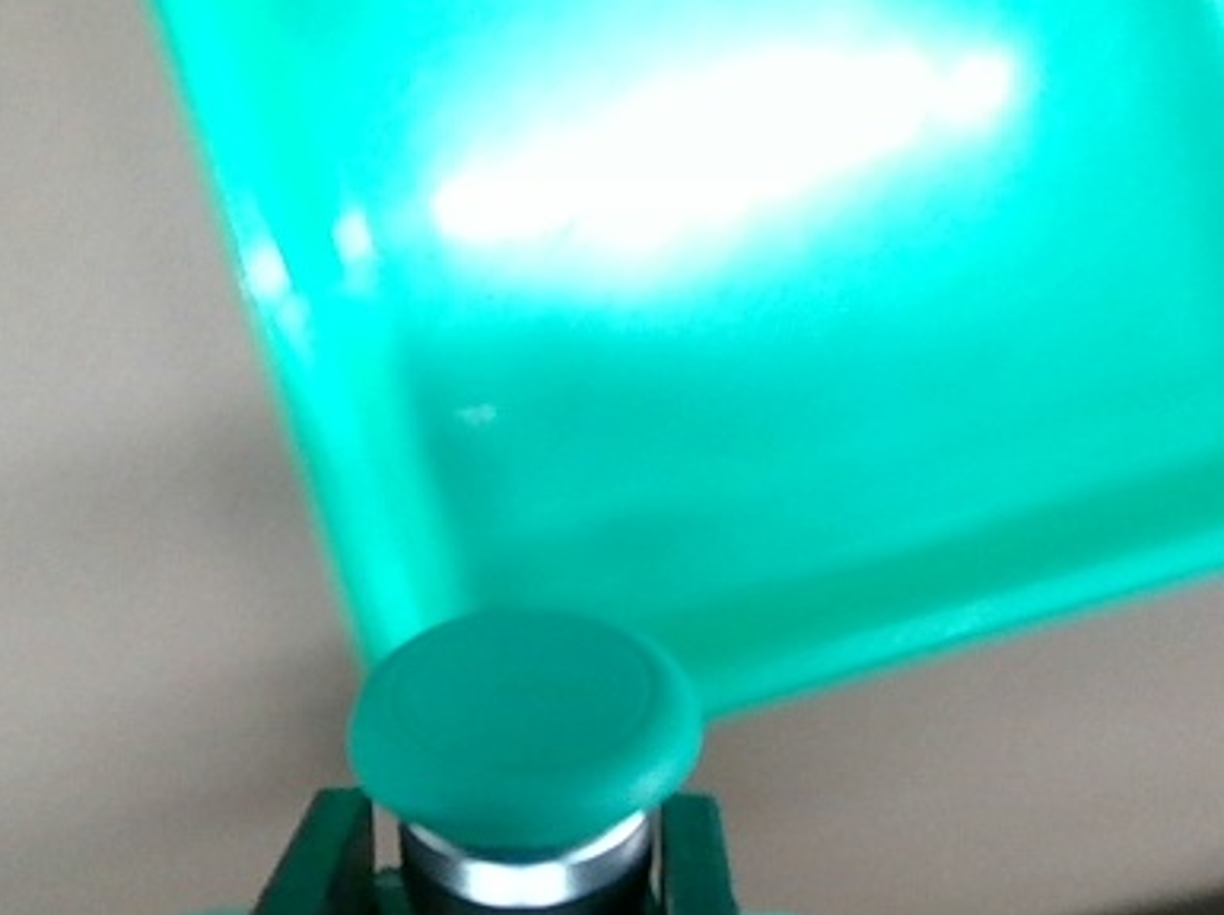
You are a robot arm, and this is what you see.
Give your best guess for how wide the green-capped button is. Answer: 37 millimetres
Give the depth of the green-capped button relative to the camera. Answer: 127 millimetres
